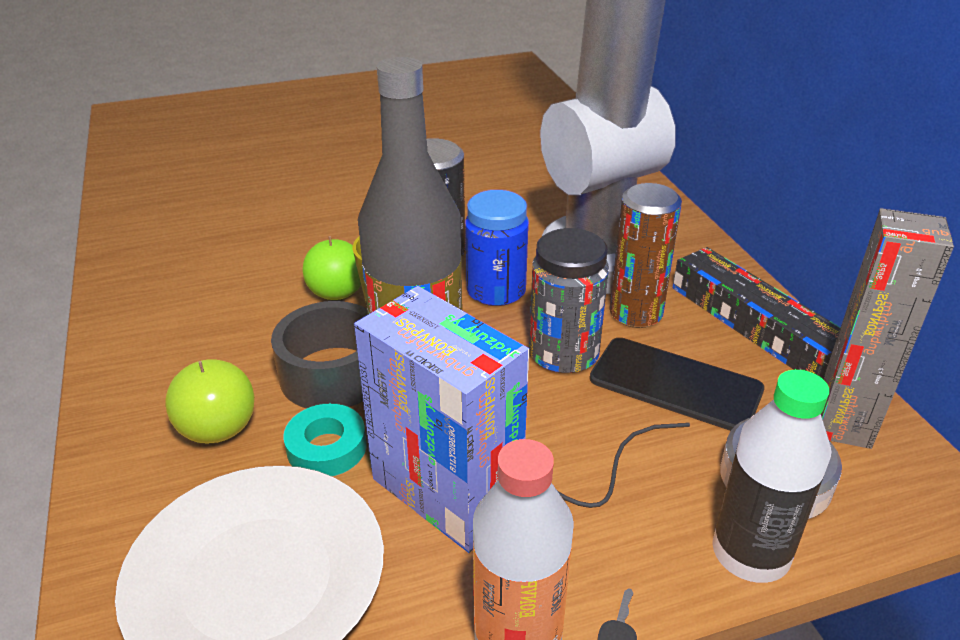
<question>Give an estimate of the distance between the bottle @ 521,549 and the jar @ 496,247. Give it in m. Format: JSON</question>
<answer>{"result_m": 0.389}</answer>
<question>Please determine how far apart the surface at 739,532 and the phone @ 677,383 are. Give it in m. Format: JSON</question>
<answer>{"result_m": 0.192}</answer>
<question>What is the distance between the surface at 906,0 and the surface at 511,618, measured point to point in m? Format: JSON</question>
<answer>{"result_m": 0.783}</answer>
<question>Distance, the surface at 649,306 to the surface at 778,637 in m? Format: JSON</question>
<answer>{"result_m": 0.752}</answer>
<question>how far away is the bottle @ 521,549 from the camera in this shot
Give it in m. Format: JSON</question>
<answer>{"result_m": 0.455}</answer>
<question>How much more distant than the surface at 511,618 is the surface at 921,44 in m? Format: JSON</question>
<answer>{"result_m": 0.390}</answer>
